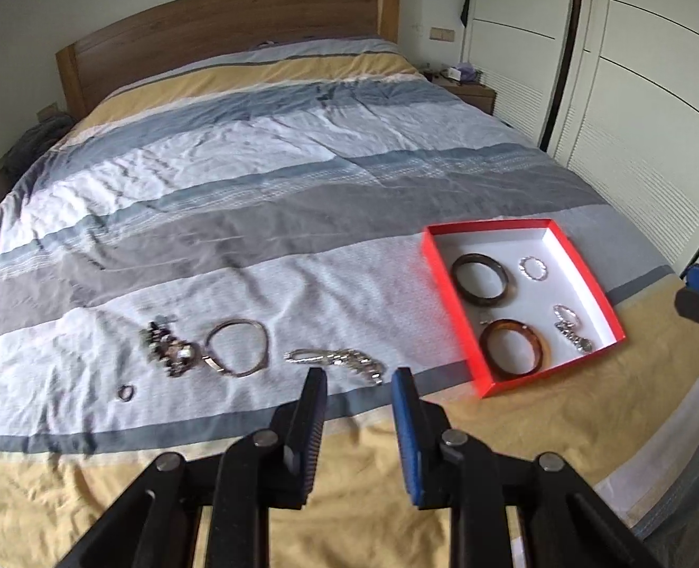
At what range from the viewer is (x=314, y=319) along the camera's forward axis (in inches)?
13.25

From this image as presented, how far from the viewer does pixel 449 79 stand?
60.11 inches

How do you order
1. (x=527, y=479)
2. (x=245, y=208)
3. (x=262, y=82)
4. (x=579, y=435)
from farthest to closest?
1. (x=262, y=82)
2. (x=245, y=208)
3. (x=579, y=435)
4. (x=527, y=479)

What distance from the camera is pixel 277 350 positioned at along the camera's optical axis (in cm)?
31.3

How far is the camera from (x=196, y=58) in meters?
1.198

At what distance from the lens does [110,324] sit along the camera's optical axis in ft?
1.042

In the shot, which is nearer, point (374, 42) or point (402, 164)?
point (402, 164)

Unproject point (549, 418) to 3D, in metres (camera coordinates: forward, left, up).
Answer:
(0.243, -0.187, -0.125)

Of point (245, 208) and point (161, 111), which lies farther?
point (161, 111)

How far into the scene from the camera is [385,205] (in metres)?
0.469

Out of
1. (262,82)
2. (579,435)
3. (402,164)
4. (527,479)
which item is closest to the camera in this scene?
(527,479)

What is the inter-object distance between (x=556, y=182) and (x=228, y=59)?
4.274ft

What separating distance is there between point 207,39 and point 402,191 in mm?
1475

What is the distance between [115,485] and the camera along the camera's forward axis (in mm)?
201

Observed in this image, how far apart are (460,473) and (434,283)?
31.5 centimetres

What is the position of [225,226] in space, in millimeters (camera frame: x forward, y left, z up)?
(443, 180, 84)

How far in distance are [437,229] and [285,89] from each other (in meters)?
0.906

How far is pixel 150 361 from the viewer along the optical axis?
294 mm

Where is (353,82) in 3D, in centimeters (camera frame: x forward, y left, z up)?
(104.7, -0.8, 75.3)

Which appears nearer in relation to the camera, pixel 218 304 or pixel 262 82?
pixel 218 304

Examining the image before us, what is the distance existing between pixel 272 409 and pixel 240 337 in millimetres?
89

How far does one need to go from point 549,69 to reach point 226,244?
1595 millimetres

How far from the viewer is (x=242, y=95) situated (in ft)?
3.059
